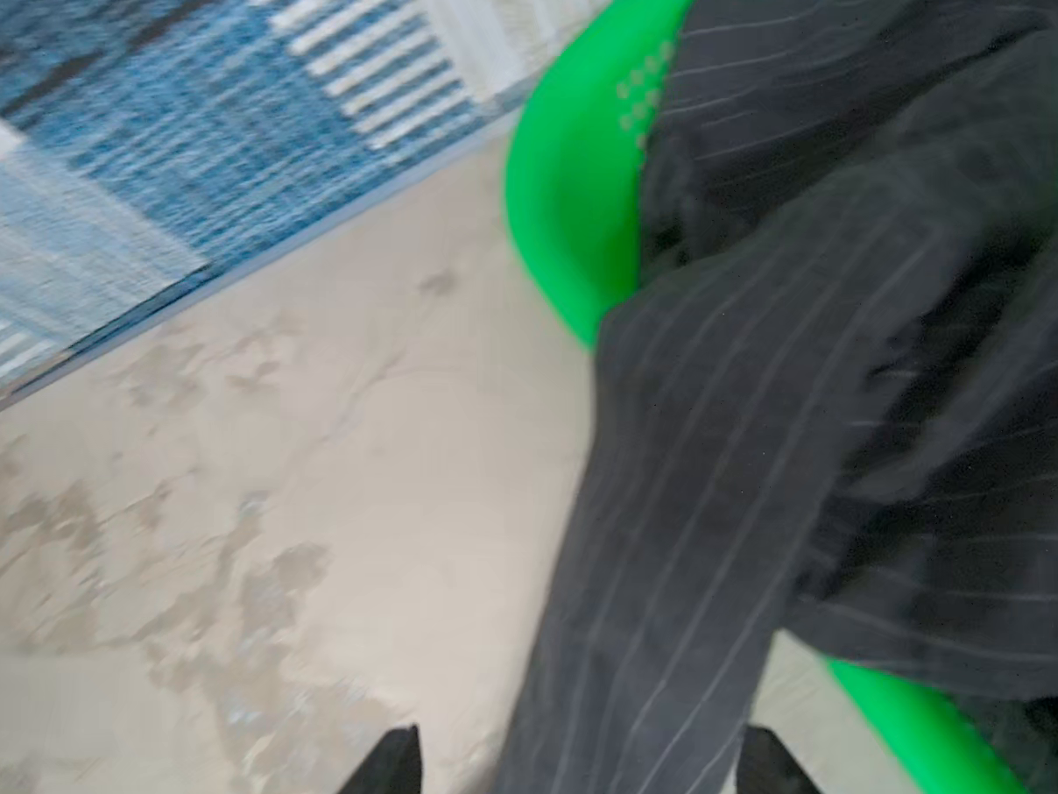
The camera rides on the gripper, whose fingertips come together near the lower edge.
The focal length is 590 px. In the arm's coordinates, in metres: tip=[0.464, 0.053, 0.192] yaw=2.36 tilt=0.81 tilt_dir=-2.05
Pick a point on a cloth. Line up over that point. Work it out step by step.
Cloth: pixel (983, 421)
Going straight down, the gripper lands at: (694, 683)
Gap right in the picture ≈ 0.082 m
Gap up in the picture ≈ 0.061 m
Picture right, in the arm's axes = (cos(yaw), sin(yaw)) = (cos(2.36), sin(2.36)) = (-0.710, 0.704)
Picture up, in the arm's axes = (-sin(yaw), cos(yaw)) = (-0.704, -0.710)
Move = gap right × picture right + gap up × picture up = 0.082 × (-0.710, 0.704) + 0.061 × (-0.704, -0.710) = (-0.101, 0.014) m
Goal = tip + move = (0.464, 0.053) + (-0.101, 0.014) = (0.363, 0.067) m
Distance to move = √((-0.101)² + 0.014²) = 0.102 m
Lined up to begin with (within 0.02 m)? 0.102 ≥ 0.02, so no
